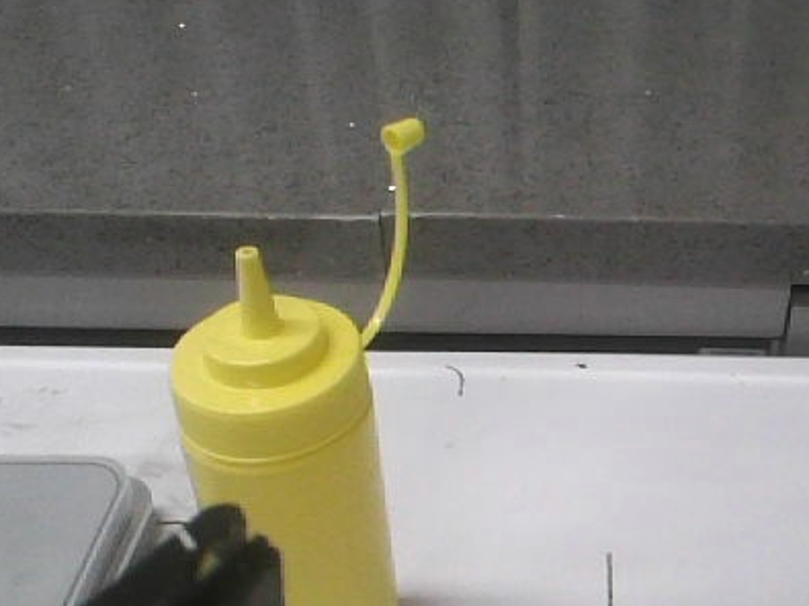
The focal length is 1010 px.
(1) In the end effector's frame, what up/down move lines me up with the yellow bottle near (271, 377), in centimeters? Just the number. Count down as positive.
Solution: 6.0
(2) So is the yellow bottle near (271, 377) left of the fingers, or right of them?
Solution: left
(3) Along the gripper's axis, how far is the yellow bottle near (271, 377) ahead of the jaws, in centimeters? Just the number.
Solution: 17.9
